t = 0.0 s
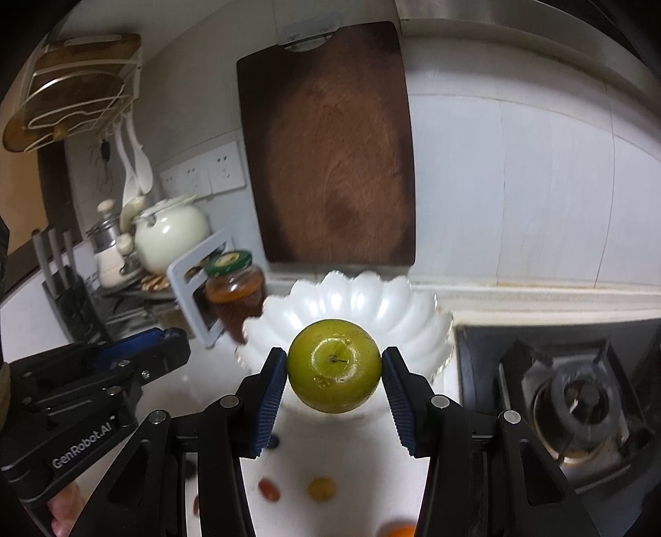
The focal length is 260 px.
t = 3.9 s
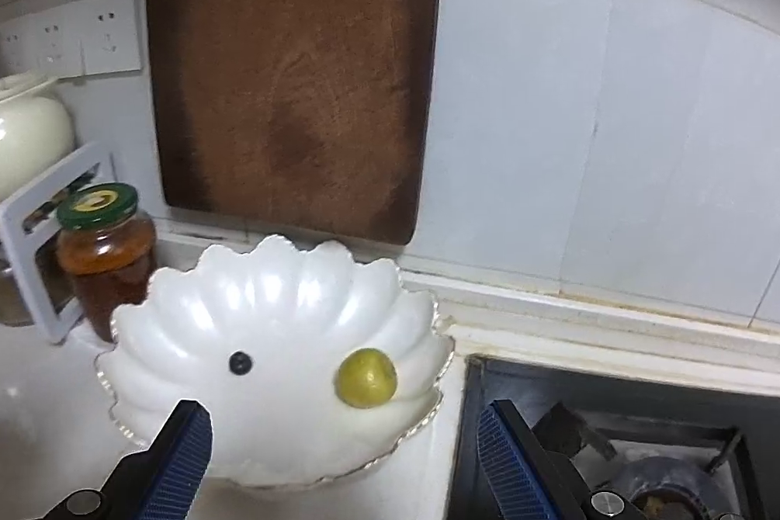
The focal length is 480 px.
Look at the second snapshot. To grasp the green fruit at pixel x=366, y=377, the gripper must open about 5.0 centimeters.
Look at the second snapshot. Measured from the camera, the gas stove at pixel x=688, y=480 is 25.8 centimeters away.
